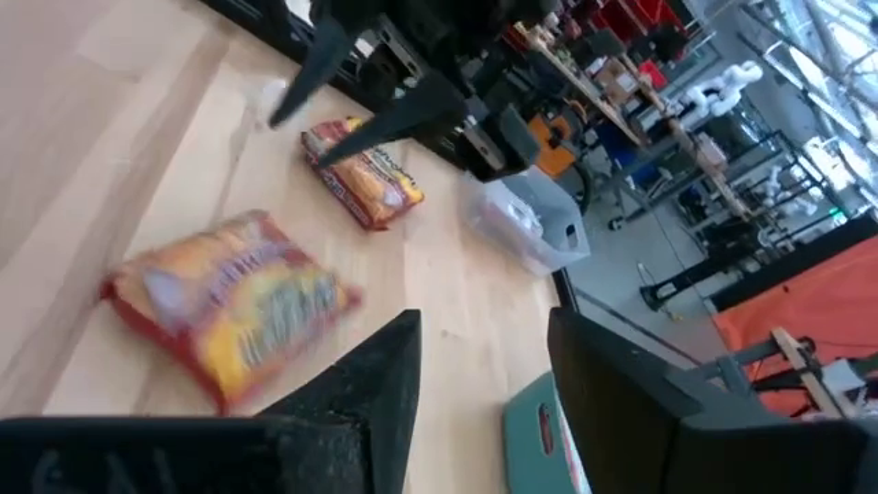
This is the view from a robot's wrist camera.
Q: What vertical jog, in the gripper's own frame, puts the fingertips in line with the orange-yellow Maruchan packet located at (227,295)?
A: Down by 7.1 cm.
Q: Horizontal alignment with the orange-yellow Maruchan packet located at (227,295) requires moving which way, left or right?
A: Left.
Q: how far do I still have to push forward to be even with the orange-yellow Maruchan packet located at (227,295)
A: 15.8 cm.
